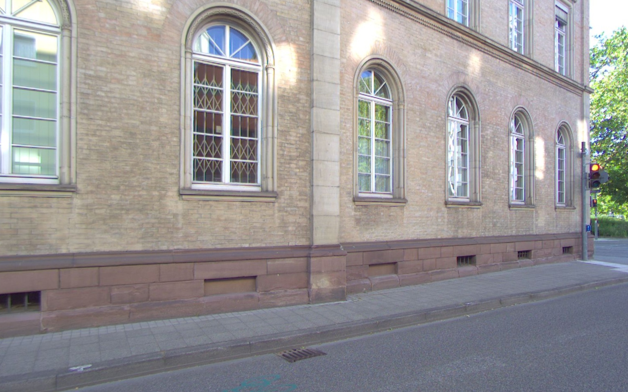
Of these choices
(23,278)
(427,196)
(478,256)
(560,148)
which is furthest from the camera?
(560,148)

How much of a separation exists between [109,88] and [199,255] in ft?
8.33

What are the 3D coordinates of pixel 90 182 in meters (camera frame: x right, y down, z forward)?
(-3.00, -0.17, 5.41)

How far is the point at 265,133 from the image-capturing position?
6.63 metres

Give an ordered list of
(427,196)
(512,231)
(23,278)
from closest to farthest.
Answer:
(23,278), (427,196), (512,231)

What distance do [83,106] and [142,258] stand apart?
6.91 ft

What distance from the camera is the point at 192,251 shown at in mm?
6019

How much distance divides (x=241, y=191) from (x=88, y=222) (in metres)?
2.15

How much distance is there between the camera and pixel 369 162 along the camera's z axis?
28.0 ft

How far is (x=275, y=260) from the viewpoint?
6.55 metres

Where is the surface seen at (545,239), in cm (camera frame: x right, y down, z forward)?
(733, 132, 1273)

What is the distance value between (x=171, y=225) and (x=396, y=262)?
15.5ft

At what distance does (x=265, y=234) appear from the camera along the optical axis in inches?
260

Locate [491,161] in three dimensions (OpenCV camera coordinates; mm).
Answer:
(4901, -913, 11136)

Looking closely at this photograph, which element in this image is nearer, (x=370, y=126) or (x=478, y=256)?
(x=370, y=126)

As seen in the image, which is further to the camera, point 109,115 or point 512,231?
point 512,231

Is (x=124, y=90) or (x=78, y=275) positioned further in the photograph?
(x=124, y=90)

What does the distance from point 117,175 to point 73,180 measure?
525 mm

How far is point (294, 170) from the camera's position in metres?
6.86

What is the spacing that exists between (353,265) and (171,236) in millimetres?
3485

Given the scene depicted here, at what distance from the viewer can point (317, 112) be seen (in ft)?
23.2

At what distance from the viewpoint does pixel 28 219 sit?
16.6ft

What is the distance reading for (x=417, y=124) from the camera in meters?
9.13
